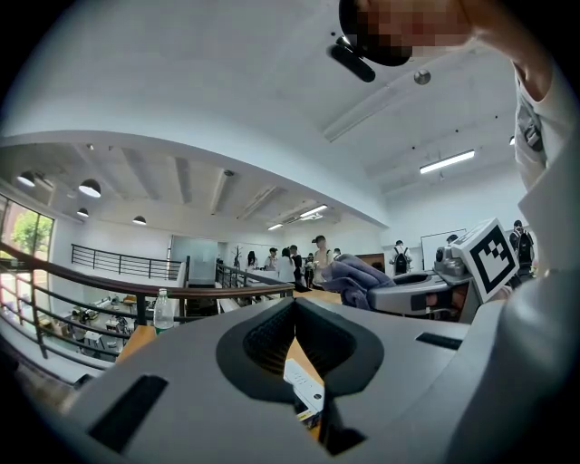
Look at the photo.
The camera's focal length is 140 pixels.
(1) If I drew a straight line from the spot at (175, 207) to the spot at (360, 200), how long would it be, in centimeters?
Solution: roughly 622.8 cm
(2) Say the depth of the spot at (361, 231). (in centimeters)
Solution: roughly 426.2 cm
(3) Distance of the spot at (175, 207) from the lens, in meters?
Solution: roughly 4.442 m
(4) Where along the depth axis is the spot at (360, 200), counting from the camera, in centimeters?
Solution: roughly 247.2 cm
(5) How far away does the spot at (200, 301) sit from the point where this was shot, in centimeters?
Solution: roughly 380.3 cm
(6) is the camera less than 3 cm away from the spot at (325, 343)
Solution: nope
